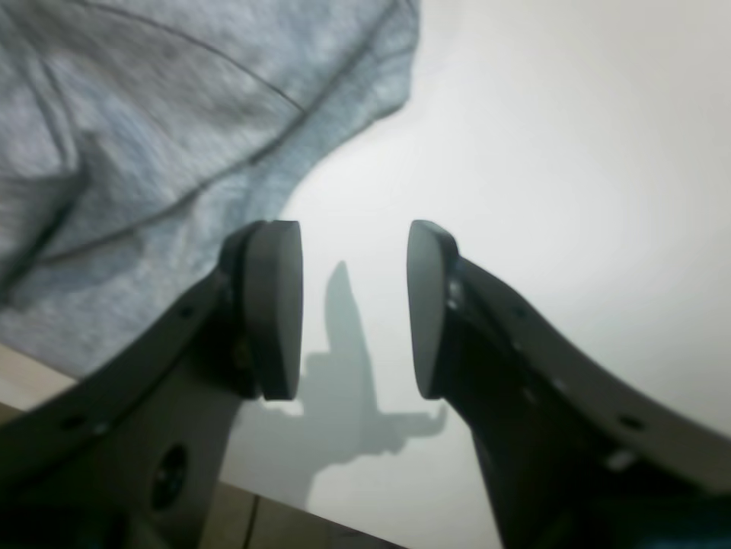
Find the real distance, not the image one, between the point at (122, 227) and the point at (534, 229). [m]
0.192 m.
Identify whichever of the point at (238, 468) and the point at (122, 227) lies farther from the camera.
The point at (238, 468).
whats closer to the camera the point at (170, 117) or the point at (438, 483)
The point at (170, 117).
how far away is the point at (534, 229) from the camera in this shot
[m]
0.209 m.
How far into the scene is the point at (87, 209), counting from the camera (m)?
0.179 m.
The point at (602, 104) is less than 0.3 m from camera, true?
Yes.
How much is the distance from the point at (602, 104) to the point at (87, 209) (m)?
0.242 m.
